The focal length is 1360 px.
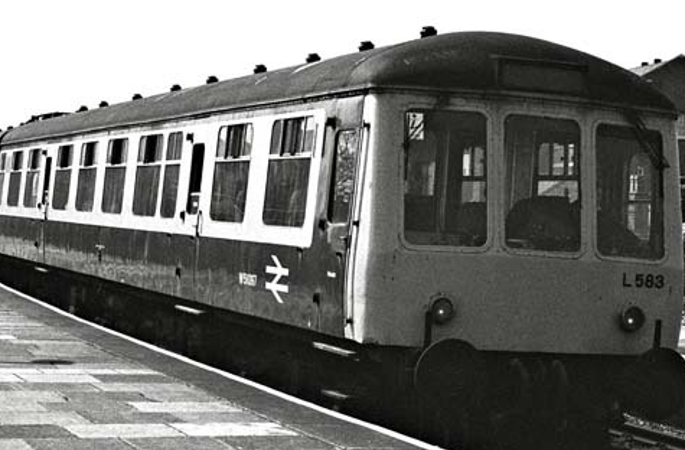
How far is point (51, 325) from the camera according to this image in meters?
17.4

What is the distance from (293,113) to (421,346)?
9.23ft

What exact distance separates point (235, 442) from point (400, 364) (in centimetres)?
154

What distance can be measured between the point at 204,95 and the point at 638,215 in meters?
5.79

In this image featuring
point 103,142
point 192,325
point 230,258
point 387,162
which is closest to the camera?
point 387,162

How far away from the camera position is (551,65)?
1045 cm

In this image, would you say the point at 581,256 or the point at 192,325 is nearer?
the point at 581,256

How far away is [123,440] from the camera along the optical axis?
8999mm

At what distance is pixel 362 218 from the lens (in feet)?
32.9

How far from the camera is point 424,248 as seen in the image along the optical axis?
9.93 metres

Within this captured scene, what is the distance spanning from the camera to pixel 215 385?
11915 millimetres

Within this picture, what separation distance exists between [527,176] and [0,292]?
1470 centimetres

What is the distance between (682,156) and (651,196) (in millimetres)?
53225

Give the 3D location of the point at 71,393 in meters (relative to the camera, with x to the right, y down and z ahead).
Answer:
(-2.21, 1.37, 11.16)

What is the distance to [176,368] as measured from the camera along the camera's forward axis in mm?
13121

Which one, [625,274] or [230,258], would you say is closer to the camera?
[625,274]

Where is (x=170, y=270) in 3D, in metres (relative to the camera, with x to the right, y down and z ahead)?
(-1.85, 0.49, 14.78)

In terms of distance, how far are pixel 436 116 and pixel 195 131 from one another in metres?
4.88

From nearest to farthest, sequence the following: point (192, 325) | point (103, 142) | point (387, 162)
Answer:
point (387, 162) → point (192, 325) → point (103, 142)

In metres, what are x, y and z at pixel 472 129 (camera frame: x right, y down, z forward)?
(0.97, -0.71, 10.14)

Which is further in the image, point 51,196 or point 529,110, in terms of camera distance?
point 51,196

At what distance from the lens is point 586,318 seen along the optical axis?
1027cm

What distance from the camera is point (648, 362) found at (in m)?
10.3
